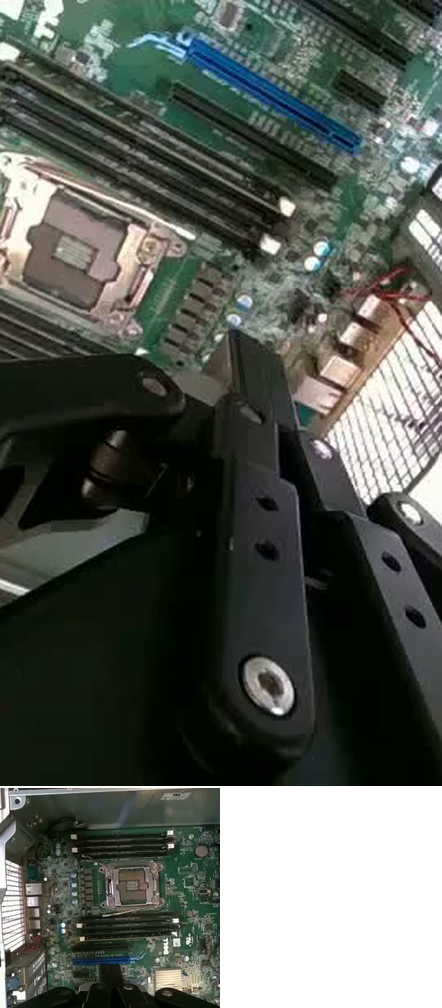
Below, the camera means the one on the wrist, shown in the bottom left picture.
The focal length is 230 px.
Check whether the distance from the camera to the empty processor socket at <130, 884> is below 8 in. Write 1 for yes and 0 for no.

0

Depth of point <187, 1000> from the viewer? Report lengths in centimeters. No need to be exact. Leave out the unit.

10

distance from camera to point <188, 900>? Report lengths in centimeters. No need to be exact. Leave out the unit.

37

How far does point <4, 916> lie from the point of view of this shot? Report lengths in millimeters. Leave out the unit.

242

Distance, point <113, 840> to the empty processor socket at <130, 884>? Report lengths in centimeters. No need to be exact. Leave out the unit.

7

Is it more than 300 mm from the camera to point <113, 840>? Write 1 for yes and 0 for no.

1

